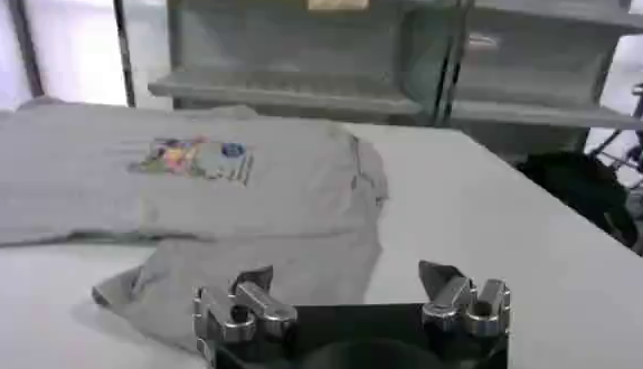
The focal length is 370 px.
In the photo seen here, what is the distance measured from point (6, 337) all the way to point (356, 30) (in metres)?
1.52

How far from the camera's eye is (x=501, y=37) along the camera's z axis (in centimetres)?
155.8

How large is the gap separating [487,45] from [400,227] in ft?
4.82

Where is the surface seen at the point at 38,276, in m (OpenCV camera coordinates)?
(-0.212, 0.069, 0.284)

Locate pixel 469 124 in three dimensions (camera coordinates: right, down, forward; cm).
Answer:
(68.0, -27.4, 167.6)

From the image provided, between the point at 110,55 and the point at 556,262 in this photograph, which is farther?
the point at 110,55

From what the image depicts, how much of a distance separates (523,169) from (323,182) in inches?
55.82

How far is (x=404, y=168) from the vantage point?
0.55 metres

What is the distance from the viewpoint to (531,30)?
5.092ft

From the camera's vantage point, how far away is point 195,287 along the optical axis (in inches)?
11.02

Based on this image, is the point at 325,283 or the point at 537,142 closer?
the point at 325,283

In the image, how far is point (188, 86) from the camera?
1220mm

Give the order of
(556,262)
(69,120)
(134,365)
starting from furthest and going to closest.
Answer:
1. (69,120)
2. (556,262)
3. (134,365)

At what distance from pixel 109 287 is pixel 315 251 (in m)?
0.16

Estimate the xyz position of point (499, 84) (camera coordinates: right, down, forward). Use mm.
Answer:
(803, -450, 1637)

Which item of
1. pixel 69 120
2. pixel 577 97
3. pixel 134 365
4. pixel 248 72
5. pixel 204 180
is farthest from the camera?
pixel 577 97

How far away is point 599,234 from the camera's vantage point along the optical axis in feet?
1.34

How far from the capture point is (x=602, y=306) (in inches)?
11.60

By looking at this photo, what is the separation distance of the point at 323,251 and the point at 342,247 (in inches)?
0.74

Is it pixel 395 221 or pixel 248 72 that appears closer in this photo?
pixel 395 221

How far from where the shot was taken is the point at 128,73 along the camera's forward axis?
1.09 metres

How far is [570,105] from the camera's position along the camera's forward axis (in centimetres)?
154.9

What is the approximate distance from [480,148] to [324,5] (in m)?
0.72
